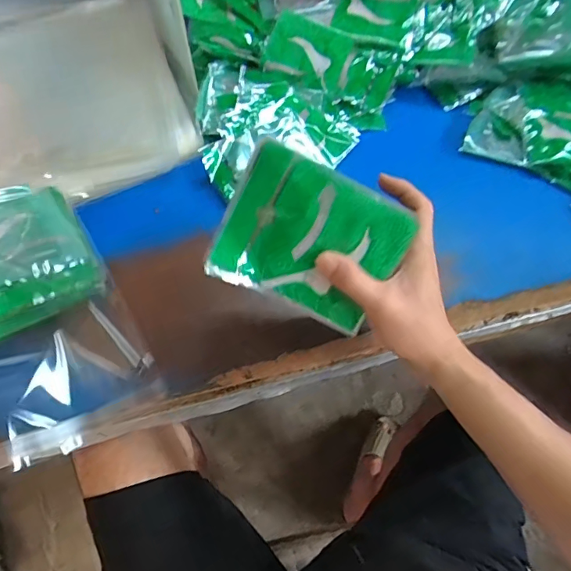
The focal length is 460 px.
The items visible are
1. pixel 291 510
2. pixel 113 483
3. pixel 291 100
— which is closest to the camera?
pixel 113 483

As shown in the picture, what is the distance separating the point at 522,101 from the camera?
0.617m

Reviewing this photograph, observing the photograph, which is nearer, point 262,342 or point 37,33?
point 262,342

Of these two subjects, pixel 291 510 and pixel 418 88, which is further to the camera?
pixel 291 510

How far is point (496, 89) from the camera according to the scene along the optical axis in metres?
0.650

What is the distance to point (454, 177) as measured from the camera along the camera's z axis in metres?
0.642

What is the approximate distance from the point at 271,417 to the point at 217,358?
78.4 cm

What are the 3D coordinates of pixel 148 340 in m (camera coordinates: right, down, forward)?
(-0.133, 0.053, 0.442)

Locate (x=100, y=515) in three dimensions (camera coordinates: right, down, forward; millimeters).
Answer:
(-190, 236, 471)

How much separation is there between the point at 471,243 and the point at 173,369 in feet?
1.568

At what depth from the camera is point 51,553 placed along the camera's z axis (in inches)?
40.29

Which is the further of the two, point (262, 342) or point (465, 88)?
point (465, 88)

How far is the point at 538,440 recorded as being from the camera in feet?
1.163

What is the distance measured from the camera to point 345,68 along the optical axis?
60.4cm

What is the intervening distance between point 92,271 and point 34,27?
50.0 centimetres

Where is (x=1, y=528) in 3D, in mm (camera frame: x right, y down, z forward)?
(-653, 558, 1052)

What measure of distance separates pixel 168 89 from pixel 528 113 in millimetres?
487

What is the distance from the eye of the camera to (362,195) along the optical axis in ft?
1.135

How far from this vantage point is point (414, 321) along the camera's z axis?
351mm

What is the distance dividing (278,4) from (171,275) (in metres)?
0.419

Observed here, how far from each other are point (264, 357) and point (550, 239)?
1.334ft

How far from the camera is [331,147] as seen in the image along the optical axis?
587mm

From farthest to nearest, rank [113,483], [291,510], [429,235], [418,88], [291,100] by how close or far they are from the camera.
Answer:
1. [291,510]
2. [418,88]
3. [291,100]
4. [113,483]
5. [429,235]
